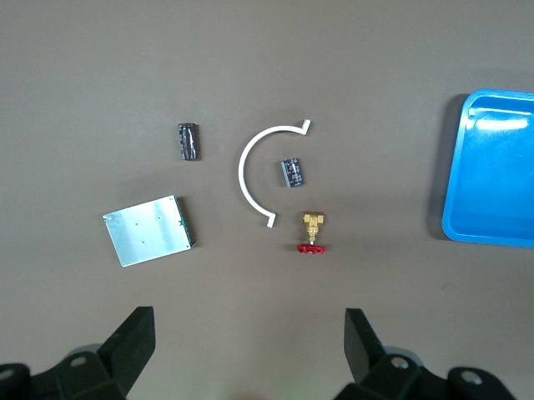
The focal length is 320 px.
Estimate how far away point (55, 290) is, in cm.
61.5
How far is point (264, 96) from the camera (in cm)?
56.3
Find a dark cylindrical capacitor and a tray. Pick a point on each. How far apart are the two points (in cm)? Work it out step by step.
Dark cylindrical capacitor: at (188, 129), depth ≈ 55.0 cm
Tray: at (488, 210), depth ≈ 59.6 cm
Offset across the image ≈ 56.3 cm
Depth offset = 59.6 − 55.0 = 4.6 cm
Straight-line distance = √(offset across the image² + depth offset²) = √(56.3² + 4.6²) = 56.5 cm
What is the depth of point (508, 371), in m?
0.650
